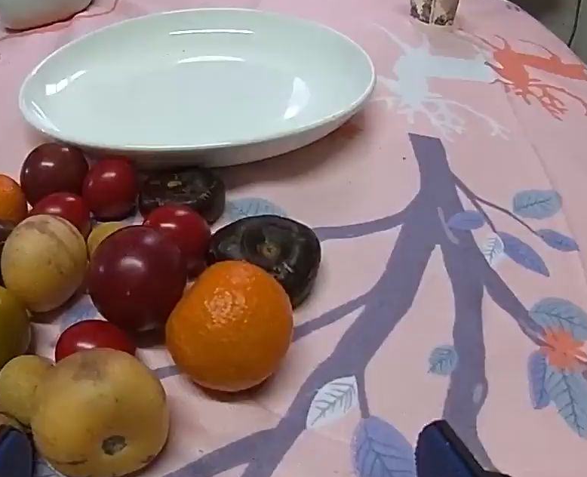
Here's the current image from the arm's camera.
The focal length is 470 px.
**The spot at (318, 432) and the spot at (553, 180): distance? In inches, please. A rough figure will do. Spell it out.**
ten inches

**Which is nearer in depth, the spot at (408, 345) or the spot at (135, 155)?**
the spot at (408, 345)

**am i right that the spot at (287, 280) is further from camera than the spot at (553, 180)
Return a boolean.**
false

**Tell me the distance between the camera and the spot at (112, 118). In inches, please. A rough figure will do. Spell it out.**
twelve inches

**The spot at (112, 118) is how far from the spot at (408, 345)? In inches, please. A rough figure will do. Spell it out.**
ten inches

